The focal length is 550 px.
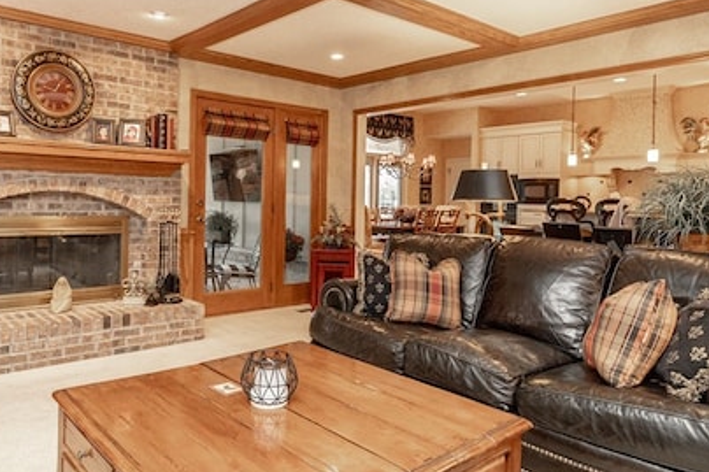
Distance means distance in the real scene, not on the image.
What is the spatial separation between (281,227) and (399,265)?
9.26 feet

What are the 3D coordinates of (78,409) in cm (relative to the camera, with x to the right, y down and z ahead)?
(-89, 56, 171)

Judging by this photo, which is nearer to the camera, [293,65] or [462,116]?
[293,65]

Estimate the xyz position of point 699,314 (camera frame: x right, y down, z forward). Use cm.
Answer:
(137, 31, 245)

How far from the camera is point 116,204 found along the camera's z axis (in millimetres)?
4526

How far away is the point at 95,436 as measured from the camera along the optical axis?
1.55 m

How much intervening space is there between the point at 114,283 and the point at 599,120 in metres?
7.05

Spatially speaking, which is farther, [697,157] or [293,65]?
[697,157]

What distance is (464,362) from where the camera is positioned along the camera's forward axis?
2.65 metres

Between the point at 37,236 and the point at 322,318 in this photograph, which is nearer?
the point at 322,318

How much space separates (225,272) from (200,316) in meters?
1.06

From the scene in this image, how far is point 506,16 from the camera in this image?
413cm

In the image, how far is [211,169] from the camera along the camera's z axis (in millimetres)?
5346

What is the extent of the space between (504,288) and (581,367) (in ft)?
2.13

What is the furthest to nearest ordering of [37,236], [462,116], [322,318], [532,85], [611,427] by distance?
[462,116], [532,85], [37,236], [322,318], [611,427]

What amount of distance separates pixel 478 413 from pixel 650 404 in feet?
2.30

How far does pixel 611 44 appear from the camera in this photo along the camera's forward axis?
4.36 m

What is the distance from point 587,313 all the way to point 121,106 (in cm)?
381

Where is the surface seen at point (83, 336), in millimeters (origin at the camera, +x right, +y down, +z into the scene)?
(-1983, 732, 3850)

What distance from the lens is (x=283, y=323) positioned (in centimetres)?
531

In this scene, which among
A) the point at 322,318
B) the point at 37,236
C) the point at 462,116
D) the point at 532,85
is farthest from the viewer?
the point at 462,116

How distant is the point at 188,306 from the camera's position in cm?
451

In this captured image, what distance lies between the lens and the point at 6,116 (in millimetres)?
3786
